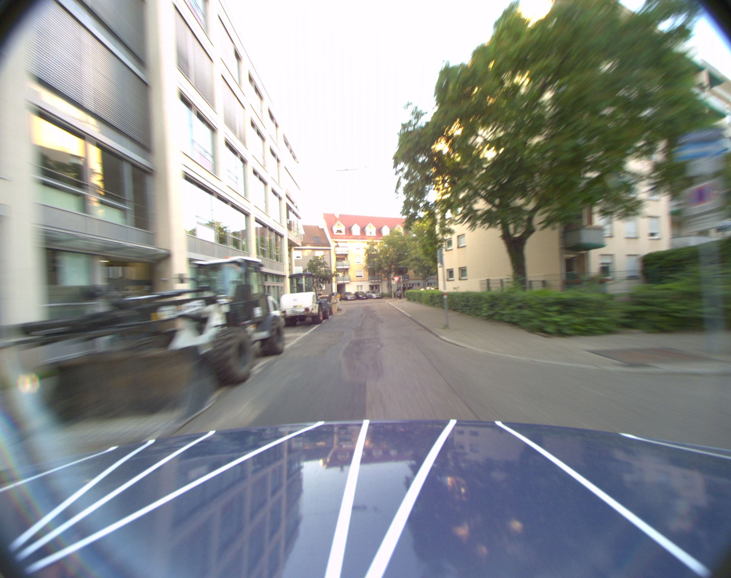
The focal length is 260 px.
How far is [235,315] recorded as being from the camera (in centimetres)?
561

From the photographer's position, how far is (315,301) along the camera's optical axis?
12.9 meters

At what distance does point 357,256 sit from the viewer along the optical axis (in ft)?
171

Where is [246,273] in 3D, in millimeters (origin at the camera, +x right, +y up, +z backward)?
(-2770, 425, -5889)

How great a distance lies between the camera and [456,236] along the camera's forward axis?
2232 centimetres

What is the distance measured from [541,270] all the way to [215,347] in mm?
17563

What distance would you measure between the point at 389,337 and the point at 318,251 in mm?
42210

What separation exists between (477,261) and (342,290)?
119 feet

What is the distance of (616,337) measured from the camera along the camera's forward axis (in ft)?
22.7

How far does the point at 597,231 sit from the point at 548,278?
3.38 meters

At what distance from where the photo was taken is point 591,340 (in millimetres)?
6788

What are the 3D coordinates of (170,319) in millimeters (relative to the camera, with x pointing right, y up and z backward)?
(-2939, -405, -3837)

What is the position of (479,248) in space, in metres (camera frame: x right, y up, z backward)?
(8.75, 3.35, -20.04)

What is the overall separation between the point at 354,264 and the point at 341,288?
20.8ft

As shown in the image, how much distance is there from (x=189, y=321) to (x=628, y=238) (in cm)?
2452

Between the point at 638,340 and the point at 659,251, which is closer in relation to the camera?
the point at 638,340

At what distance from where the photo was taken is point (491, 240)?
1901 centimetres

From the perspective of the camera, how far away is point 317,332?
10996mm

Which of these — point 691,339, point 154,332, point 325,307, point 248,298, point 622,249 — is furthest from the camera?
point 622,249

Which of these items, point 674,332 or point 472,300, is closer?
point 674,332

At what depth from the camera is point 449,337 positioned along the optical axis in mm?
8435

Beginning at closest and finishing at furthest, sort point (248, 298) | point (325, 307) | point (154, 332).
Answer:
point (154, 332)
point (248, 298)
point (325, 307)
